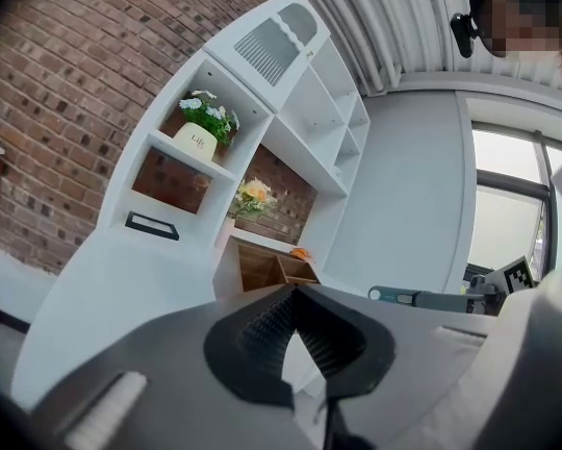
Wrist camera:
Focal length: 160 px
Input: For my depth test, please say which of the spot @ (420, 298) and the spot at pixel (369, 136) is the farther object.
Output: The spot at pixel (369, 136) is farther.
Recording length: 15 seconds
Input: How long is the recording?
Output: The recording is 15 seconds long.
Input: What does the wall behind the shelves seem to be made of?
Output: Brick
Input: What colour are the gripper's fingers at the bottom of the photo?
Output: The gripper's fingers are black.
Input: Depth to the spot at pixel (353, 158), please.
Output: The spot at pixel (353, 158) sits about 95.0 cm away.
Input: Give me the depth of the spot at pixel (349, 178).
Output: Looks like 94.0 cm.
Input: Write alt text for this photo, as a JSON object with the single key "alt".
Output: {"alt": "Tilted wide-angle view from a gripper facing a white shelving unit with potted flowers, next to a window"}
